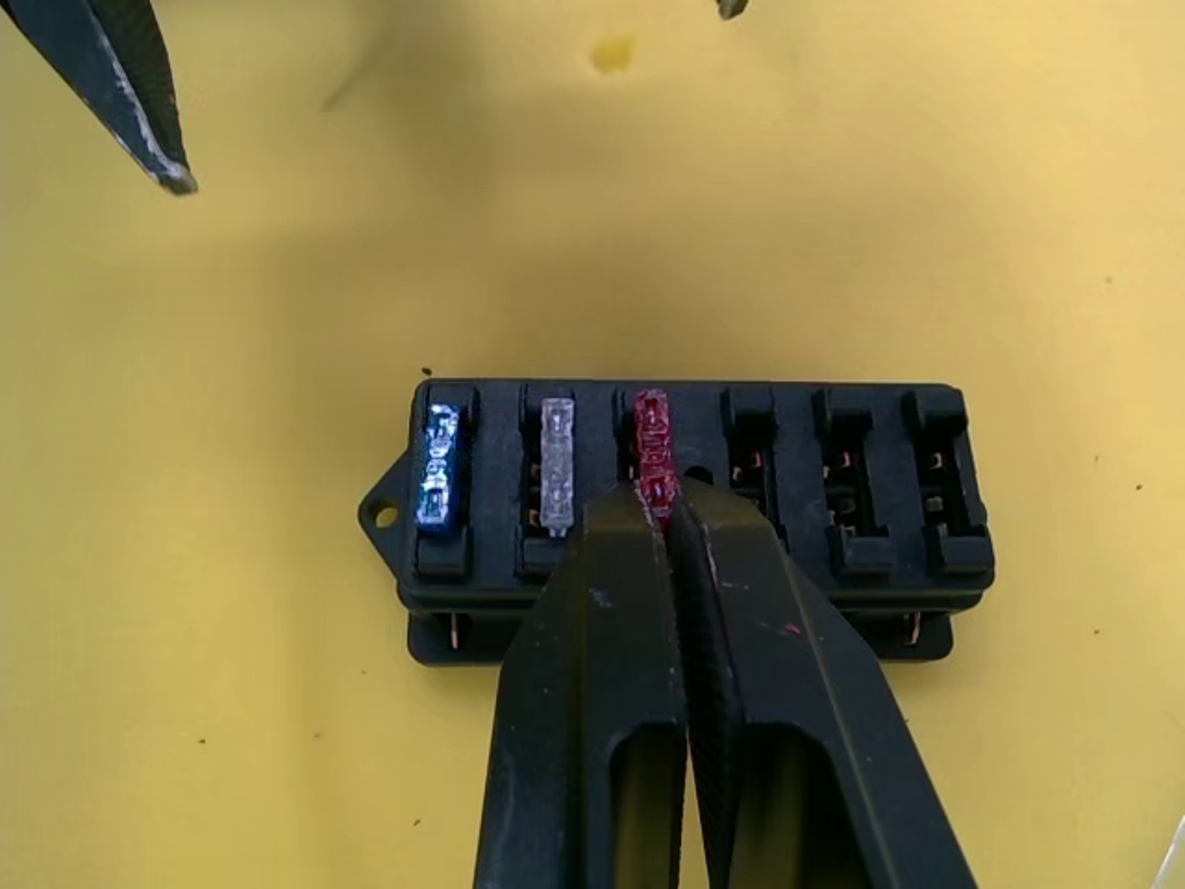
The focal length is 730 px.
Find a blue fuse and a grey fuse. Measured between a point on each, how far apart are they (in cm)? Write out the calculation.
Blue fuse: at (439, 467), depth ≈ 11.3 cm
Grey fuse: at (558, 463), depth ≈ 11.5 cm
Offset in the image plane ≈ 1.8 cm
Depth offset = 11.5 − 11.3 = 0.2 cm
Total distance = √(offset in the image plane² + depth offset²) = √(1.8² + 0.2²) = 1.8 cm
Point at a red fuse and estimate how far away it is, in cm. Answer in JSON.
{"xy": [648, 438], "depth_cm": 10.8}
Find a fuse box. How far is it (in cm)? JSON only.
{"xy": [700, 430], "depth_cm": 12.2}
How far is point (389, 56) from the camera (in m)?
0.172
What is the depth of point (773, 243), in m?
0.159
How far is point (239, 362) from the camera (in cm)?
14.1
